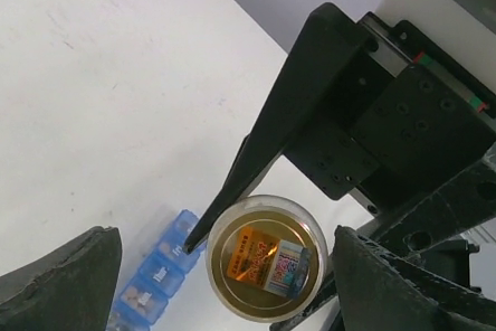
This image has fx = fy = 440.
Input: Looking at this frame, should the TCP go left to align with the blue organiser strip at (140,305)? Yes or no?
Output: yes
Input: The blue organiser strip at (140,305): how far in front of the fingers, along the direction the hand points (centimetres)?
Output: The remaining forward travel before the fingers are even with the blue organiser strip at (140,305) is 7.3 centimeters.
